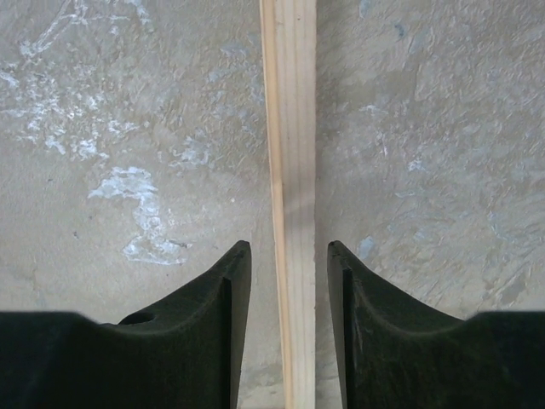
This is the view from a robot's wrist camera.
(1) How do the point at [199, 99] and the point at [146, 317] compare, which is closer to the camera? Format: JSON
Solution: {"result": "point at [146, 317]"}
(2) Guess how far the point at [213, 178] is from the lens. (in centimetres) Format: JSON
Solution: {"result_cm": 18}
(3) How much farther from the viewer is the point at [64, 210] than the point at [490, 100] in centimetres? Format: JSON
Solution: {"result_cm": 3}
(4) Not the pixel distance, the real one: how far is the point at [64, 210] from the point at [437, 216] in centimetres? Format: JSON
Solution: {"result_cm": 19}
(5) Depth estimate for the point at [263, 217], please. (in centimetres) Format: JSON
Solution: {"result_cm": 19}
